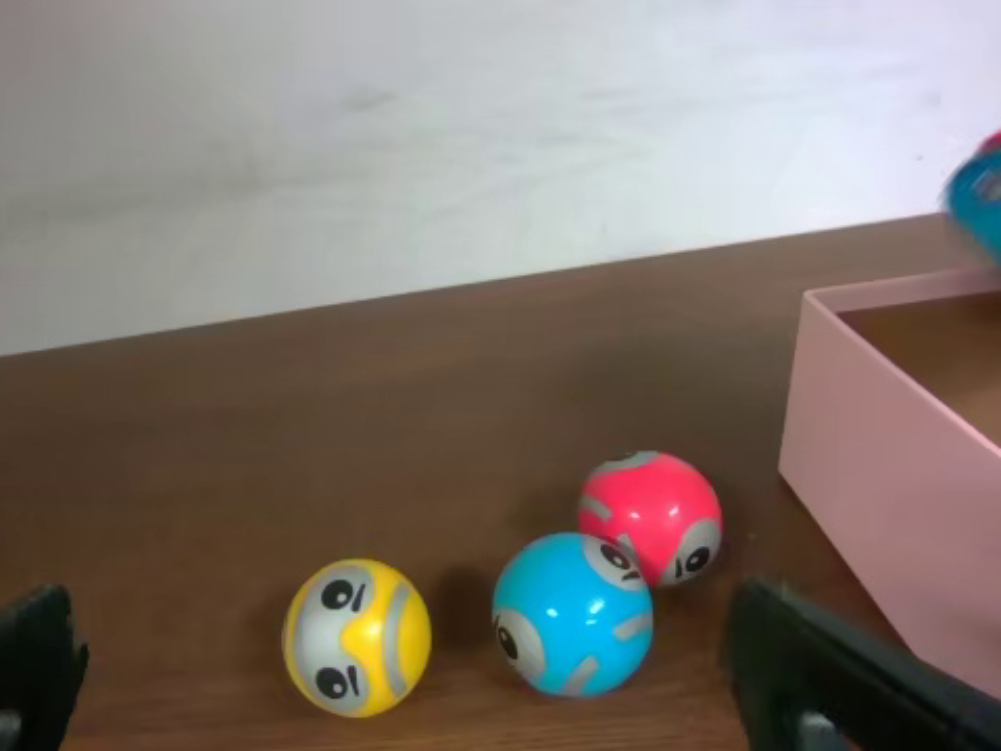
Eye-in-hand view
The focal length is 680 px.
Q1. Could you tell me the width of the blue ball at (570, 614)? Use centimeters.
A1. 5.6

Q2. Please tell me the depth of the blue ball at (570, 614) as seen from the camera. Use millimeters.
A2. 233

